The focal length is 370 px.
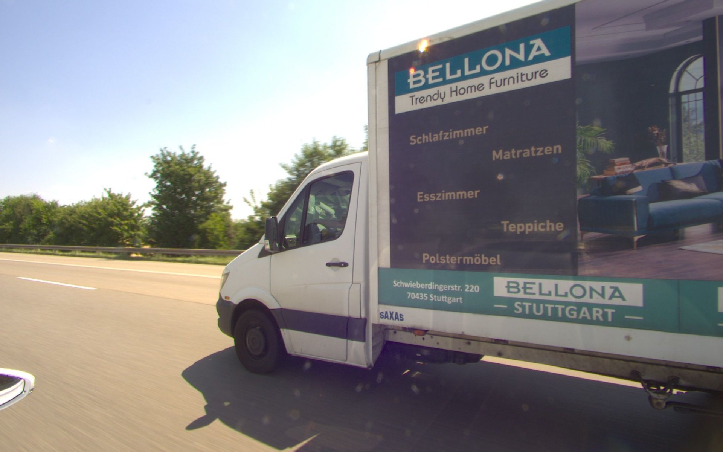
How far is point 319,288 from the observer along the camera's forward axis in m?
3.62

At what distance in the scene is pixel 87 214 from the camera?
35.1m

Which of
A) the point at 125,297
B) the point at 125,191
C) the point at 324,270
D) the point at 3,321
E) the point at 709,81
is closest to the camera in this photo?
the point at 709,81

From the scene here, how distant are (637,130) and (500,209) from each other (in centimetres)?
89

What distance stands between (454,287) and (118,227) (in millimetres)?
35587

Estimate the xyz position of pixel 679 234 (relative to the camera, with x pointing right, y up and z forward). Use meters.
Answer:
(1.81, -0.01, 2.10)

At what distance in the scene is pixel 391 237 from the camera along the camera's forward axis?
3348 mm

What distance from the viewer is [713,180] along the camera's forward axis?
202 centimetres

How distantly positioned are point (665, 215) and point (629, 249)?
10.3 inches

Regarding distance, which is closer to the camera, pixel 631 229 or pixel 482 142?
pixel 631 229

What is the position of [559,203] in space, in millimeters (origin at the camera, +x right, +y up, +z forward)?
(1287, 184, 2403)

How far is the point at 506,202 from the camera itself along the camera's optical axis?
8.40ft

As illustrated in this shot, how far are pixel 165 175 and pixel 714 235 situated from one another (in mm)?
30743

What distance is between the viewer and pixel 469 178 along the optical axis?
2.70 m

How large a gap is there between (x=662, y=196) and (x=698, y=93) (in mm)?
560

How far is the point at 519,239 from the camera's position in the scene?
2514 mm

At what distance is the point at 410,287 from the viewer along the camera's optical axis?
10.1ft

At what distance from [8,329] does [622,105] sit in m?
8.63

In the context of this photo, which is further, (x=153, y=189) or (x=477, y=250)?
(x=153, y=189)

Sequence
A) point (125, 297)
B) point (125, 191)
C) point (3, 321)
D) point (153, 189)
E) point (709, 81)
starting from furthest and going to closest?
point (125, 191) → point (153, 189) → point (125, 297) → point (3, 321) → point (709, 81)

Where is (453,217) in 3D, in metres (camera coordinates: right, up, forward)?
(0.74, 0.12, 2.99)

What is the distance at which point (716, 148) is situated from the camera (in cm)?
204

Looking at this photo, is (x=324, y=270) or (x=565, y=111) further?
(x=324, y=270)
